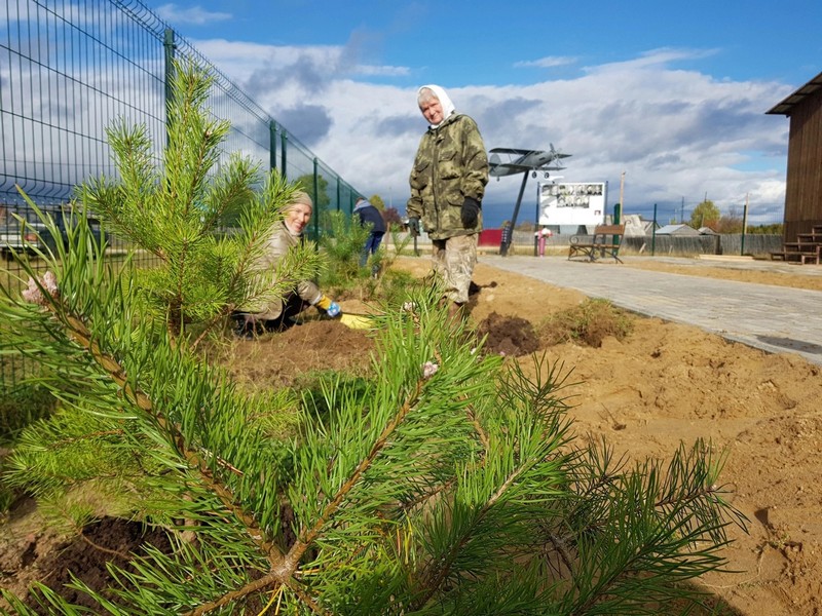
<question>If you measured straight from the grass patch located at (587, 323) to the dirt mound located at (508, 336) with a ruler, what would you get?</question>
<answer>0.53 m.</answer>
